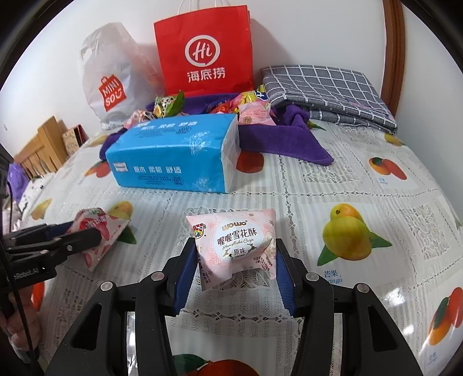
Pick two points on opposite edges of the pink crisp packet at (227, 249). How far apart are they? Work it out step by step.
True size ≈ 4.7 cm
Endpoints: (198, 252), (275, 245)
Size in the image = sqrt((275 - 198)^2 + (252 - 245)^2) = 77 px
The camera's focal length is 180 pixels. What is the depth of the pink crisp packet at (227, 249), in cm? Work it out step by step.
Depth = focal length * true size / size in the image = 180 * 4.7 / 77 = 11.0 cm
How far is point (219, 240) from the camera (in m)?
0.105
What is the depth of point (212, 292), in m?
0.112
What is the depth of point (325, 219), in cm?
15.1
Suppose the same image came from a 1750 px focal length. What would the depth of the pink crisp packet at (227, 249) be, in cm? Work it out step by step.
Depth = focal length * true size / size in the image = 1750 * 4.7 / 77 = 106.8 cm
